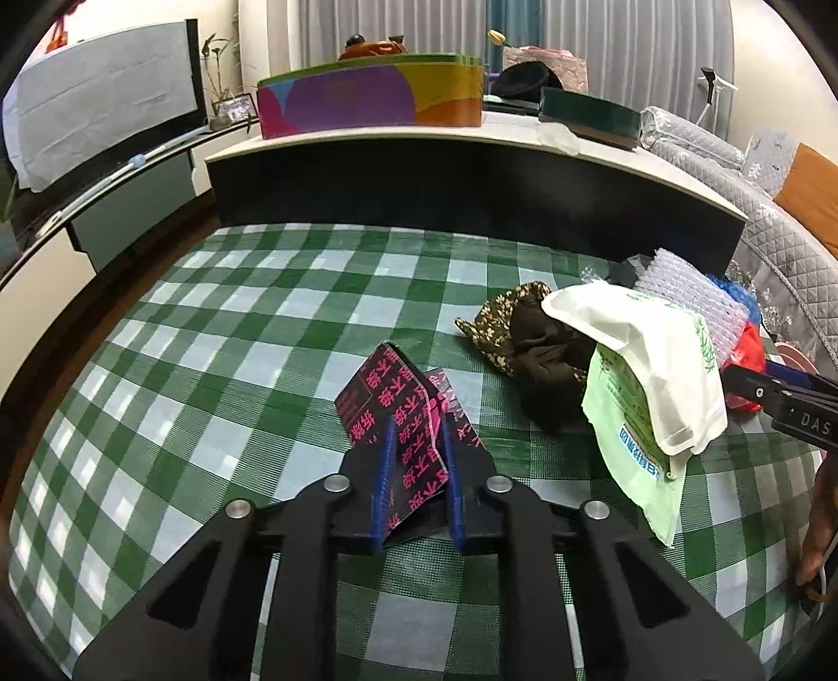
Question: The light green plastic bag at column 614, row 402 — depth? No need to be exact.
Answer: 12 centimeters

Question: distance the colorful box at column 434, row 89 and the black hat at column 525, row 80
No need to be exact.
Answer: 44 centimeters

